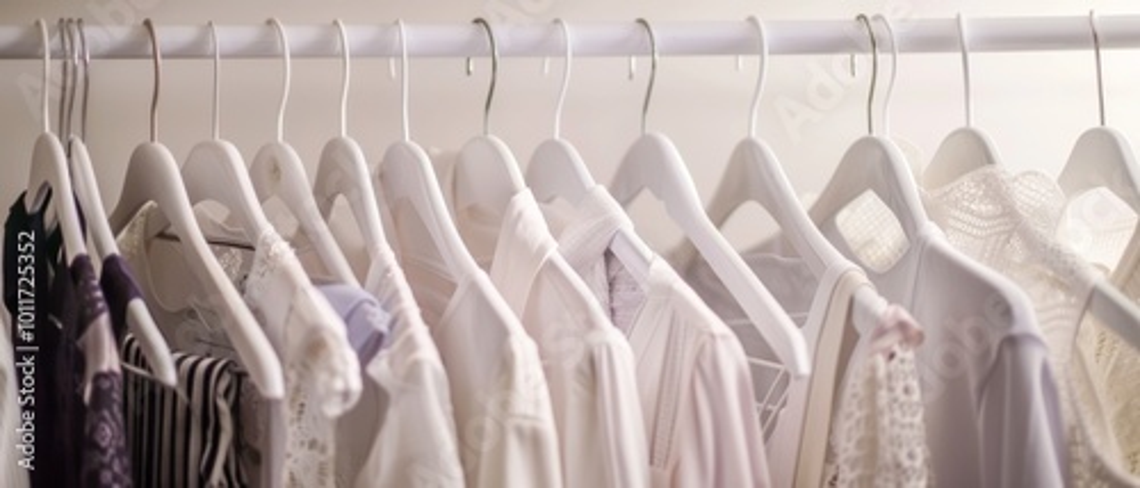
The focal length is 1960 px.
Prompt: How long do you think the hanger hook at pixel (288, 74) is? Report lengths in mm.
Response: 93 mm

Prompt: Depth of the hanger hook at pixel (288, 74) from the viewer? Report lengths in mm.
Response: 1478 mm

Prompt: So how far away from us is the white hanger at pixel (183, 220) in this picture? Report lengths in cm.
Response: 137.3 cm

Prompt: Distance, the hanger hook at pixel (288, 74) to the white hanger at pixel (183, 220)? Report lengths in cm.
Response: 16.4 cm

